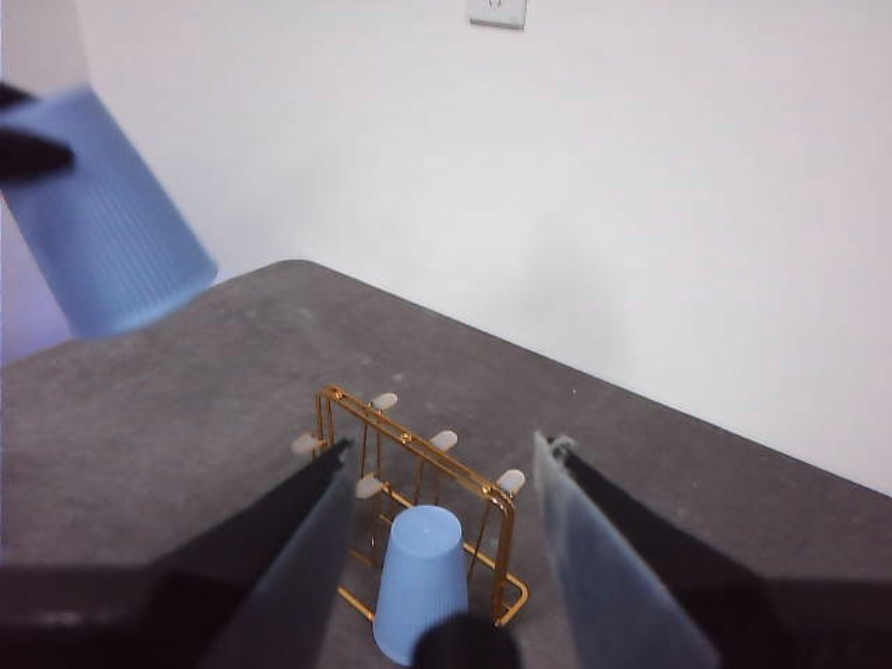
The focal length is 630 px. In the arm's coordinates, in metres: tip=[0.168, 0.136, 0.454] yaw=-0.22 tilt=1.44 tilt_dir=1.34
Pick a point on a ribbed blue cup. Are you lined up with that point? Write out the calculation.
Ribbed blue cup: pixel (423, 591)
Spot straight below the gripper: (430, 627)
Offset right in the image ~ 0.012 m
Offset up in the image ~ 0.219 m
Image right, in the arm's axes = (cos(yaw), sin(yaw)) = (cos(-0.22), sin(-0.22)) = (0.976, -0.218)
Image up, in the arm's axes = (-sin(yaw), cos(yaw)) = (0.218, 0.976)
Move = offset right * image right + offset up * image up = 0.012 * (0.976, -0.218) + 0.219 * (0.218, 0.976) = (0.059, 0.211) m
Goal = tip + move = (0.168, 0.136) + (0.059, 0.211) = (0.227, 0.347) m
Distance to move = sqrt(0.059**2 + 0.211**2) = 0.219 m
Lined up (within 0.02 m)? 0.219 >= 0.02, so no
